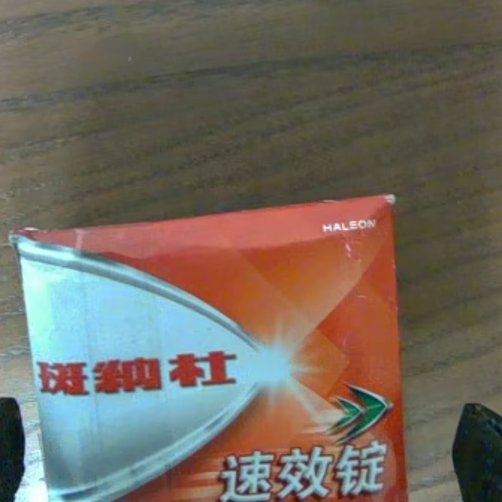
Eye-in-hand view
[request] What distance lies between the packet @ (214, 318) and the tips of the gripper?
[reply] 0.029 m.
